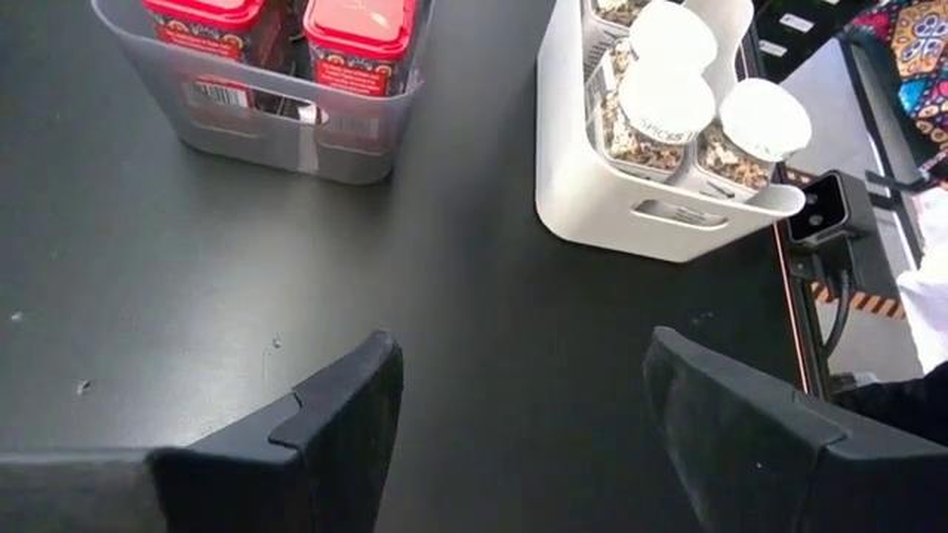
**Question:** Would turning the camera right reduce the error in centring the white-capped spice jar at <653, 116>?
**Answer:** yes

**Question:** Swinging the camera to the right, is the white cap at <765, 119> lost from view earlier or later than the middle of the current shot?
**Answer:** later

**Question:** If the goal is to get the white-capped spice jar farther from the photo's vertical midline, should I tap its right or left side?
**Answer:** left

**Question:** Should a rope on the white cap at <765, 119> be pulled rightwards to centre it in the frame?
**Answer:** no

